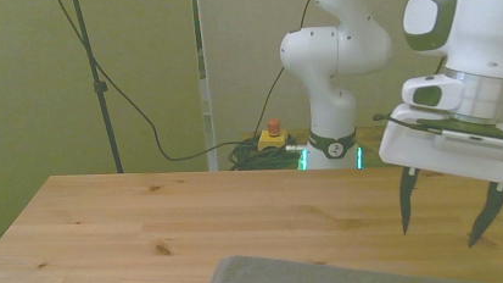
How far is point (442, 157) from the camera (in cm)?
59.1
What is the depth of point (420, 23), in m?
0.578
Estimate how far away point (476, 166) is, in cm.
58.3
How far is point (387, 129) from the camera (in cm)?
59.3
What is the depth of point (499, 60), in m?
0.514
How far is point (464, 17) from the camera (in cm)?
52.7
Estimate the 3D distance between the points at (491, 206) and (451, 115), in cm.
13.0
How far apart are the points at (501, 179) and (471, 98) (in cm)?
11.5
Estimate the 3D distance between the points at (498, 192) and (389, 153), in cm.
14.2
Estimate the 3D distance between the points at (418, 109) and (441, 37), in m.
0.084
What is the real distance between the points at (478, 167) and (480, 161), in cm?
0.8
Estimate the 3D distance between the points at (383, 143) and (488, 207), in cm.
15.6
